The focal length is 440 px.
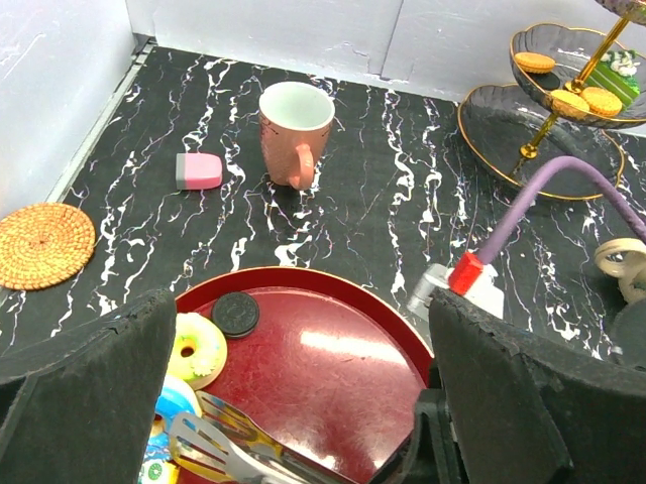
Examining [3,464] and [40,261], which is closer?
[3,464]

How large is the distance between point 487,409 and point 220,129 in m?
0.542

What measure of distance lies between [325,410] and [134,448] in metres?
0.296

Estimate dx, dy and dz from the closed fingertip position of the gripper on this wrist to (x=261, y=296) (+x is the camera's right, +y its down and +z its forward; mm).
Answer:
(-54, 36, 289)

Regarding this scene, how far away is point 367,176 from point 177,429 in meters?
0.379

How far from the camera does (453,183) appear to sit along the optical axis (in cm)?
58.9

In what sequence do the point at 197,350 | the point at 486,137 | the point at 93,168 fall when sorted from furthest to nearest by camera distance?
the point at 486,137, the point at 93,168, the point at 197,350

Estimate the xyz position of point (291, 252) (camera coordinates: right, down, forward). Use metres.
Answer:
(-0.035, 0.012, 0.481)

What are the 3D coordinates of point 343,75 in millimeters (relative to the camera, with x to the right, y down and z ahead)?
(32, -264, 692)

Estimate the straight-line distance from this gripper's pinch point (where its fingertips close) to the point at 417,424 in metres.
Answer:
0.112

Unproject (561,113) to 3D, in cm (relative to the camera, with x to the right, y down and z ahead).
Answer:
(27.4, -14.7, 50.7)

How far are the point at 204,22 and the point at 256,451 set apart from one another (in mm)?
615

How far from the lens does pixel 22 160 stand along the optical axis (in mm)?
461

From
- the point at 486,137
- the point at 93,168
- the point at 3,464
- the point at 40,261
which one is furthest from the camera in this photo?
the point at 486,137

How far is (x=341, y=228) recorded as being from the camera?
0.513 m

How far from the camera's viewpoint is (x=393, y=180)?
1.880 feet

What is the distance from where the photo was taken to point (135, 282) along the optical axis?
0.431 metres

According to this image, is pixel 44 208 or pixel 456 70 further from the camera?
pixel 456 70

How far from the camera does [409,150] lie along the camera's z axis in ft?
2.009

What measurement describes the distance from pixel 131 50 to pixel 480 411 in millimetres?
733

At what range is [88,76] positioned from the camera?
56.7 cm

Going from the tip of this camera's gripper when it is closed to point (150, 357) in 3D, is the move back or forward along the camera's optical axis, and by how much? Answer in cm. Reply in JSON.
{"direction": "back", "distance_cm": 2.8}

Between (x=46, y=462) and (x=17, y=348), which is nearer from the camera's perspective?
(x=46, y=462)

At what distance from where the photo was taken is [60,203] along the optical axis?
46.9 centimetres

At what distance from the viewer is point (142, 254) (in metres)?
0.450

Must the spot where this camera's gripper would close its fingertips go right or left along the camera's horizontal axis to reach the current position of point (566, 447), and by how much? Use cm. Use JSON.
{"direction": "right", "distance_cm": 4.7}

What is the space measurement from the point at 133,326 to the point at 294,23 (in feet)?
2.103
